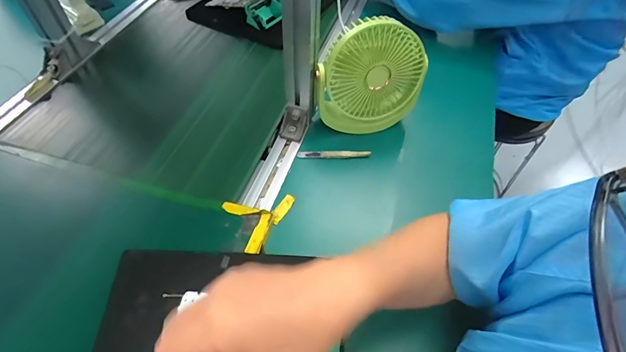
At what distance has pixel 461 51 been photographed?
0.792 metres

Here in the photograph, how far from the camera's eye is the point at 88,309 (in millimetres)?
596

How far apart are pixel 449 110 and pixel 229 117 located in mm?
596

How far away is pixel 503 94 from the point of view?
86.5 centimetres

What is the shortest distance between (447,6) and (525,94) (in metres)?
0.319

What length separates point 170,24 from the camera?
2.880ft

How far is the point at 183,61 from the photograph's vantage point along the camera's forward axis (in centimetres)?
81.0

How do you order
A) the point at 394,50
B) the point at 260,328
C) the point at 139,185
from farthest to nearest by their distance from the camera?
the point at 394,50, the point at 139,185, the point at 260,328

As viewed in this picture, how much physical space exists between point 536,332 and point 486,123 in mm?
788

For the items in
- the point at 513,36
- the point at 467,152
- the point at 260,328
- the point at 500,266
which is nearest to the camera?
the point at 260,328

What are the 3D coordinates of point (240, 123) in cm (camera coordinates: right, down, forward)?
(-12.0, -8.8, 61.1)

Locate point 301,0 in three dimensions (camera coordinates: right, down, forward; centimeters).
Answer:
(-1.4, -21.2, 43.6)

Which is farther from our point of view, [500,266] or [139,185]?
[139,185]

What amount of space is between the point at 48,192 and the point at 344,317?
0.532 m

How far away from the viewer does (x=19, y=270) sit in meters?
0.566

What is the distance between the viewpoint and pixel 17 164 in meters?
0.548

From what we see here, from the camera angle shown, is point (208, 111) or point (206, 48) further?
point (206, 48)

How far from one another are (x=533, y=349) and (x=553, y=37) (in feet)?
2.355

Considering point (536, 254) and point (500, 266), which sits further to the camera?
point (500, 266)

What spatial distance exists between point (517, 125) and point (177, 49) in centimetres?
86.5

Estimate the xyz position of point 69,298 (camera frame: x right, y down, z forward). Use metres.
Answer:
(-0.384, 0.193, 0.587)

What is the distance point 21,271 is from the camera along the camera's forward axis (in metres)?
0.567

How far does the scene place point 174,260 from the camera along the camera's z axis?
41.1cm
